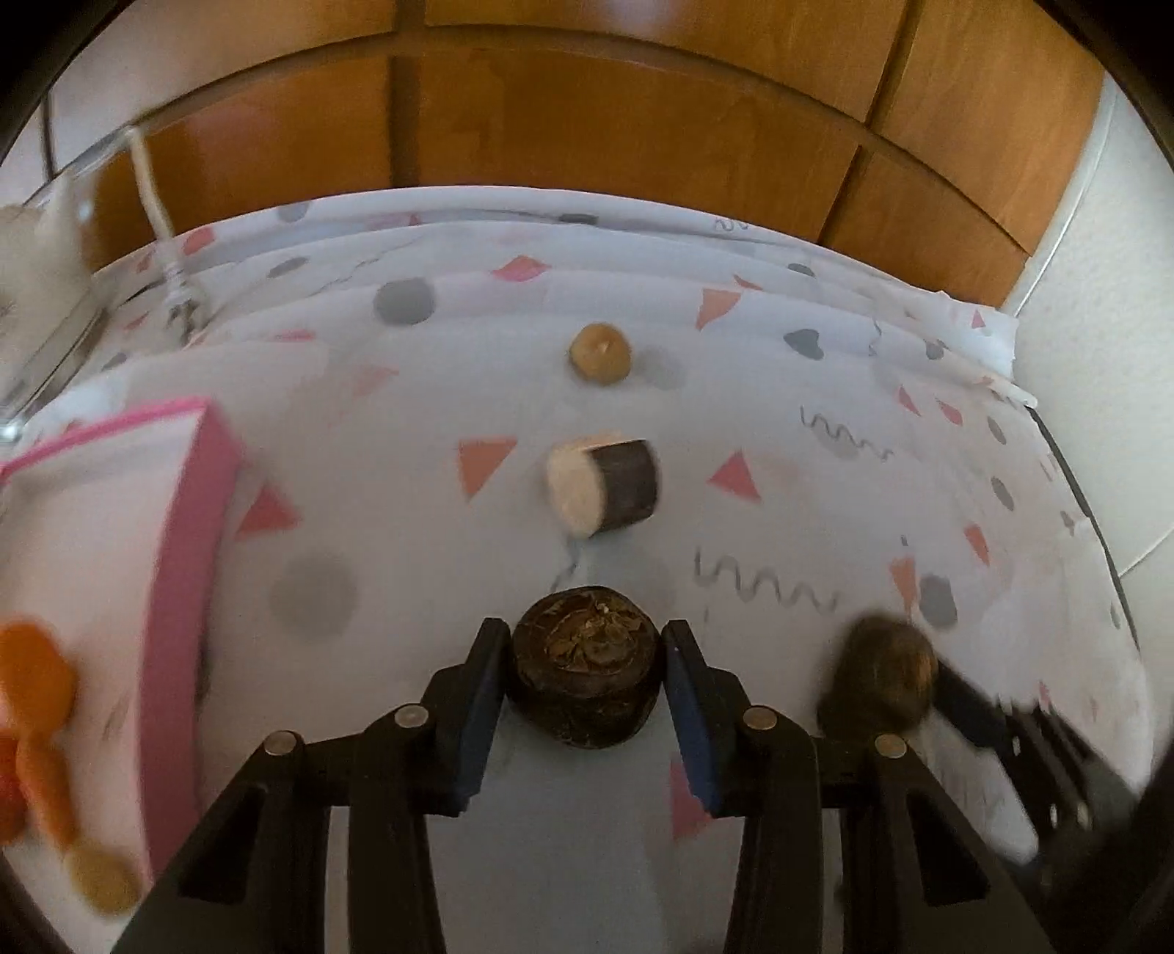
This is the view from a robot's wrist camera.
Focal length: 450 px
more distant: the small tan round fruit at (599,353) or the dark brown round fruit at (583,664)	The small tan round fruit.
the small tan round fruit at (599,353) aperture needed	2.8 cm.
